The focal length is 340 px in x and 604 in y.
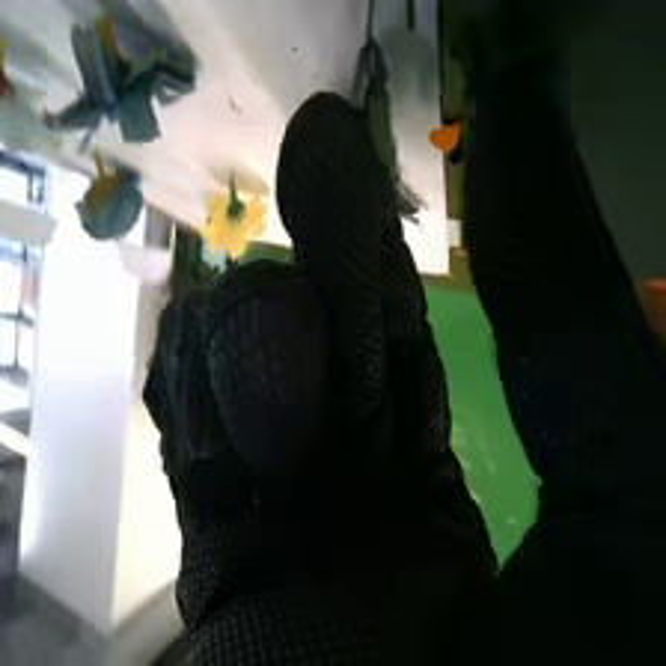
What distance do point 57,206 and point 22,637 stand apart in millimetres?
1949

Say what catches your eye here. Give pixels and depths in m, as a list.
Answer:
- yellow flower [230,224]: 0.212 m

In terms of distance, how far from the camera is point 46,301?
2819mm

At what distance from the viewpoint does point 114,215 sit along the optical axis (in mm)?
237

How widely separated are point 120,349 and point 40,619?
4.748ft

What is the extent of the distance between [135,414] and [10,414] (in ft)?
7.626

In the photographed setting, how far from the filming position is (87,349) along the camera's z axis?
272.8 cm

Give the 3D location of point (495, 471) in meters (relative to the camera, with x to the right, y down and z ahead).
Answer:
(0.537, 0.268, 1.130)

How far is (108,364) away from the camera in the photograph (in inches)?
105.78

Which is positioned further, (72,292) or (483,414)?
(72,292)

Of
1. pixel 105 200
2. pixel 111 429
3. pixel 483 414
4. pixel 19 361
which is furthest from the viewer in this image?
pixel 19 361

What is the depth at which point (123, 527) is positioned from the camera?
267.9 cm

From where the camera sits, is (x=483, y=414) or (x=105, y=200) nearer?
(x=105, y=200)

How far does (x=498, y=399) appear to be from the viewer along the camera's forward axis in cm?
113.1

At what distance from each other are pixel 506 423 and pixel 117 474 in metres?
2.820

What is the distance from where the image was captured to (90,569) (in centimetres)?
269.6

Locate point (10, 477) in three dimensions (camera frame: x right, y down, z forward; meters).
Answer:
(-3.551, 0.900, 3.638)

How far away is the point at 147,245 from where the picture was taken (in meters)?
2.560
